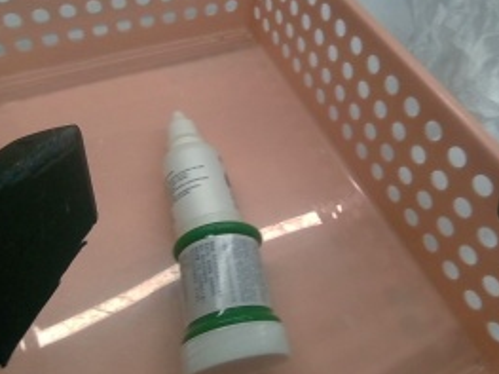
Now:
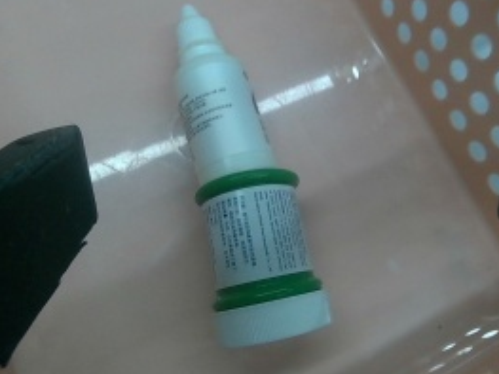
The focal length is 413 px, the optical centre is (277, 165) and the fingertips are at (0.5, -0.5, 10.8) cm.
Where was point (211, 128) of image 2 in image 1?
[190, 194]
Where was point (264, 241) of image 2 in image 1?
[229, 277]
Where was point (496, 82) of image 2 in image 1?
[433, 180]
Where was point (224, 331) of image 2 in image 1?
[190, 358]
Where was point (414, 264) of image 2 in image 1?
[369, 320]
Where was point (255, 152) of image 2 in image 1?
[224, 213]
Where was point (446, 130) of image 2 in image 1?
[404, 228]
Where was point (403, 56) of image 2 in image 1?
[363, 169]
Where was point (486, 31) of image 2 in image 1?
[419, 142]
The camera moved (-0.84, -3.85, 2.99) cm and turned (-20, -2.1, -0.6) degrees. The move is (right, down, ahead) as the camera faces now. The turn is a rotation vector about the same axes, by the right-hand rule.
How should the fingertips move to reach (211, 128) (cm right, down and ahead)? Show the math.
In image 1: (190, 194)
Lens distortion: small
Without the rotation = (190, 194) rotated by (20, 2.1, 0.6) degrees = (203, 46)
Disparity in y = 46 - 128 = -82 px
Pixels from centre = 46 - 165 = -119 px
Depth = (focal length · move down - pixels from centre · move ahead) / disparity = (413 · (-3.85) - (-119) · 2.99) / (-82) = (-1590.05 - (-355.81)) / (-82) = -1234.24 / (-82) = 15.1 cm
Right of the camera = (x - centre x) · depth / focal length = (211 - 277) · 15.1 / 413 = -2.4 cm
Down from the camera = (y - centre y) · depth / focal length = (128 - 165) · 15.1 / 413 = -1.4 cm
Offset = (right, down, depth) - fingertips = (-2.4, -1.4, 15.1) - (0.5, -0.5, 10.8) = (-2.9, -0.9, 4.3) cm
Between the fingers? no
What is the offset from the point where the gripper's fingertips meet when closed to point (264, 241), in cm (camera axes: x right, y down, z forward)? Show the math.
In image 1: (229, 277)
Lens distortion: small
Without the rotation = (229, 277) rotated by (20, 2.1, 0.6) degrees = (245, 130)
Disparity in y = 130 - 241 = -111 px
Pixels from centre = 130 - 165 = -35 px
Depth = (focal length · move down - pixels from centre · move ahead) / disparity = (413 · (-3.85) - (-35) · 2.99) / (-111) = (-1590.05 - (-104.65)) / (-111) = -1485.4 / (-111) = 13.4 cm
Right of the camera = (x - centre x) · depth / focal length = (264 - 277) · 13.4 / 413 = -0.4 cm
Down from the camera = (y - centre y) · depth / focal length = (241 - 165) · 13.4 / 413 = 2.5 cm
Offset = (right, down, depth) - fingertips = (-0.4, 2.5, 13.4) - (0.5, -0.5, 10.8) = (-0.9, 3.0, 2.6) cm
Between the fingers? no
